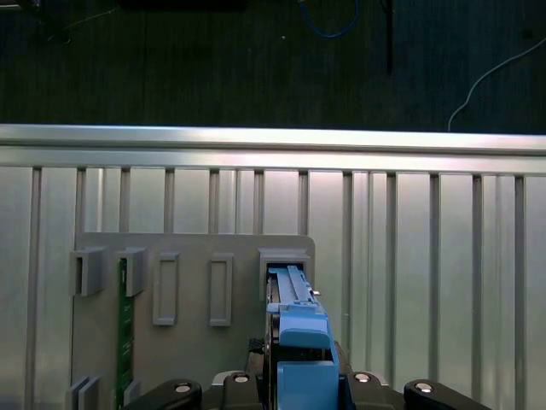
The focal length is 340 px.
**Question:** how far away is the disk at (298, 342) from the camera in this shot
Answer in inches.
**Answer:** 4.4 inches.

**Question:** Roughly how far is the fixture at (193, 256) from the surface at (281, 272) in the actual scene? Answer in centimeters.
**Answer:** 9.1 centimeters.

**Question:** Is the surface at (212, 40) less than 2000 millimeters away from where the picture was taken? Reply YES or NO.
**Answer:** YES.

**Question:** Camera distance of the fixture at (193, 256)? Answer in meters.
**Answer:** 0.288 meters.

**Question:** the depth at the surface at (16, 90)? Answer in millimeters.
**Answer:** 1117 millimeters.

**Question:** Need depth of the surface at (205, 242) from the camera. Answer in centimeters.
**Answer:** 29.0 centimeters.

